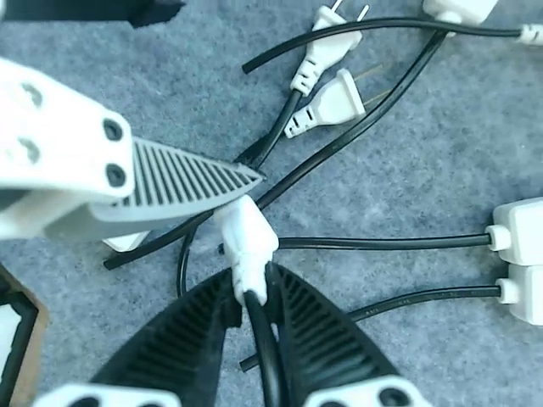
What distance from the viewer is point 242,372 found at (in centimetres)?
18.7

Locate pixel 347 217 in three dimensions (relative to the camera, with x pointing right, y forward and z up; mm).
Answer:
(33, 190, -7)

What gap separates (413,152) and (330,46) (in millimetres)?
66

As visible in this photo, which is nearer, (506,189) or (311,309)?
(311,309)

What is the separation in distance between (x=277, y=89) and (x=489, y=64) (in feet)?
0.361

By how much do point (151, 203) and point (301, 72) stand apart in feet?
0.366

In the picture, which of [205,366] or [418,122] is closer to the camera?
[205,366]

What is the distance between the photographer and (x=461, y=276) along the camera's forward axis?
0.193 meters

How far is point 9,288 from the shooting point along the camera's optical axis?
18.0 centimetres

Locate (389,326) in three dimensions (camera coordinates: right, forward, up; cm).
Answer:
(5.4, 19.0, -6.1)

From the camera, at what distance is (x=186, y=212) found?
11.5 centimetres

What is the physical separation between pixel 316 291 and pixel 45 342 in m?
0.145

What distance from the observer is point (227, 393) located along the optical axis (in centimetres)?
18.7

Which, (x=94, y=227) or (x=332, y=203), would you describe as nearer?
(x=94, y=227)

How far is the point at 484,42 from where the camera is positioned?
0.197 meters

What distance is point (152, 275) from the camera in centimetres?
18.5

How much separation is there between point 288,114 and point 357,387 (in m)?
0.133

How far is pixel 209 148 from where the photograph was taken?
189 mm

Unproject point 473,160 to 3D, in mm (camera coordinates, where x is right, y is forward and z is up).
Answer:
(97, 194, 22)

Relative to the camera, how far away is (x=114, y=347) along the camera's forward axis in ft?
0.603

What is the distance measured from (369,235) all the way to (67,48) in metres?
0.173
